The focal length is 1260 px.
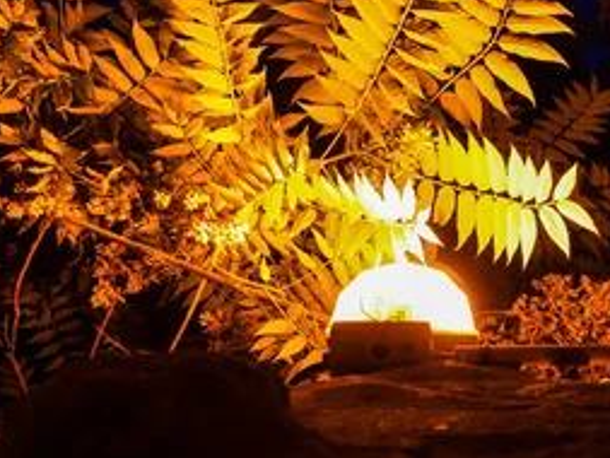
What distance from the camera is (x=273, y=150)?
3.22 meters

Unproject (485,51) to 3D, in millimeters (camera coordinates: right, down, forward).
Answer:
(457, -448, 3146)

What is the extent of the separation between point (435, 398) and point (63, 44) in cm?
151

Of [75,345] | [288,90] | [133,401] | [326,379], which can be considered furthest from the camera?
[288,90]

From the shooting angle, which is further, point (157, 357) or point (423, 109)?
point (423, 109)

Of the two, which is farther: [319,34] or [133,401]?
[319,34]

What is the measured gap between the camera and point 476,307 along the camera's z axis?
15.9ft

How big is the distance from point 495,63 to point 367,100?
0.34m

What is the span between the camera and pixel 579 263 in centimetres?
454

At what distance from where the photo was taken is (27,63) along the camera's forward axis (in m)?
3.23

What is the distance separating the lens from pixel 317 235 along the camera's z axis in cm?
326

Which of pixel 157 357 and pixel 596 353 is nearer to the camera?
pixel 157 357

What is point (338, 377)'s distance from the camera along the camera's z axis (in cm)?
285

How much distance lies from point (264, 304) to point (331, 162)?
43 cm

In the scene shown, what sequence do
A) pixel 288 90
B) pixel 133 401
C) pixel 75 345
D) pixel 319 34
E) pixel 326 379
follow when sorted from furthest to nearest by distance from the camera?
pixel 288 90 > pixel 75 345 > pixel 319 34 > pixel 326 379 > pixel 133 401

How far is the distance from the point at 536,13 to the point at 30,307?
6.46ft

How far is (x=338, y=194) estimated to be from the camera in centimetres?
313

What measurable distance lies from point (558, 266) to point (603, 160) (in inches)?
32.3

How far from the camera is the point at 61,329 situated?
3863 millimetres

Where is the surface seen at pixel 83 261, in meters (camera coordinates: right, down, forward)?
(-0.69, 0.10, 3.99)

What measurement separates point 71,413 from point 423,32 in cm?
180

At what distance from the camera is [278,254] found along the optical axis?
372 cm

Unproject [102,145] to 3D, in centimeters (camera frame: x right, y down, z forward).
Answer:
(-52, -22, 330)
